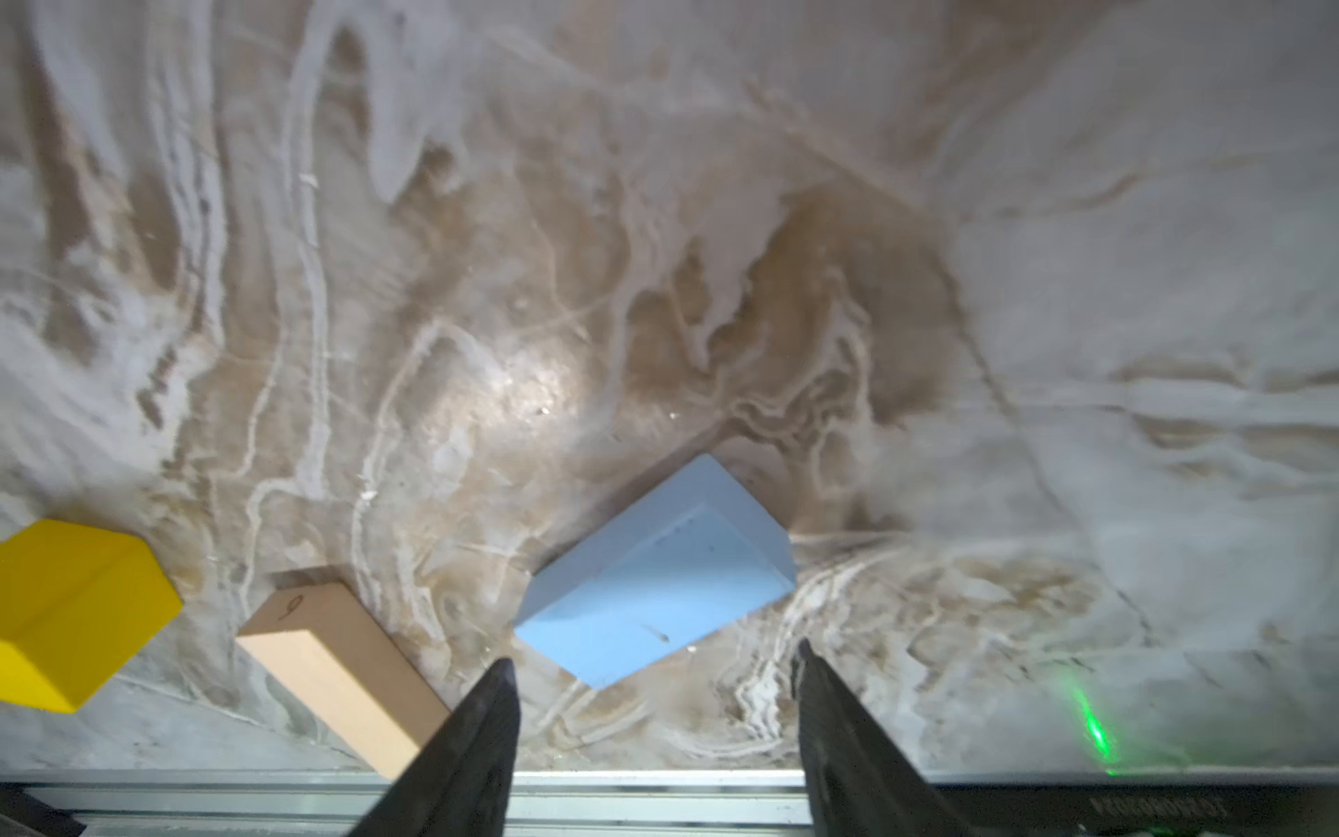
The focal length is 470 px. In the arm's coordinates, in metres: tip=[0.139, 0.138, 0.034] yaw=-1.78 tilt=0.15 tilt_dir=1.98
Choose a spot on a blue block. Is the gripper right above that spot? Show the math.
Blue block: pixel (685, 562)
Spot straight below the gripper: (668, 636)
Gap right in the picture: about 0.003 m
Gap up in the picture: about 0.023 m
Picture right, in the arm's axes = (cos(yaw), sin(yaw)) = (cos(-1.78), sin(-1.78)) = (-0.208, -0.978)
Picture up, in the arm's axes = (-sin(yaw), cos(yaw)) = (0.978, -0.208)
Move = gap right * picture right + gap up * picture up = 0.003 * (-0.208, -0.978) + 0.023 * (0.978, -0.208) = (0.022, -0.008) m
Goal = tip + move = (0.139, 0.138) + (0.022, -0.008) = (0.161, 0.130) m
Distance to move = sqrt(0.022^2 + (-0.008)^2) = 0.023 m
Lined up (within 0.02 m)? 0.023 >= 0.02, so no
